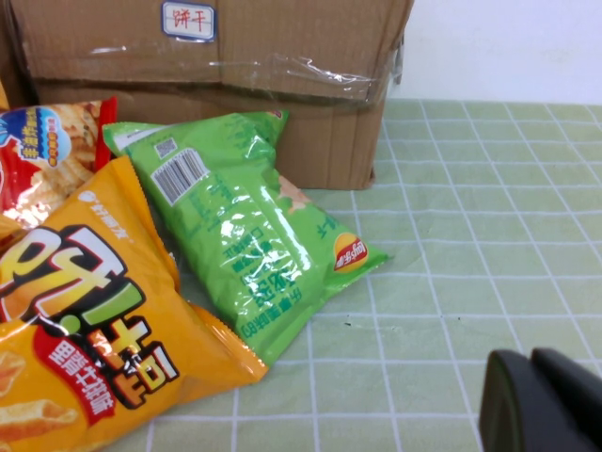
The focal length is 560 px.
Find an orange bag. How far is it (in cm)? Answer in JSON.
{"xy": [75, 312], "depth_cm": 29.1}
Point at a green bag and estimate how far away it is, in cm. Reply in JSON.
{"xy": [245, 226], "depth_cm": 36.7}
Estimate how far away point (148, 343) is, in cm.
30.5
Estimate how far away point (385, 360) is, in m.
0.378
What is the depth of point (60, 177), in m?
0.375
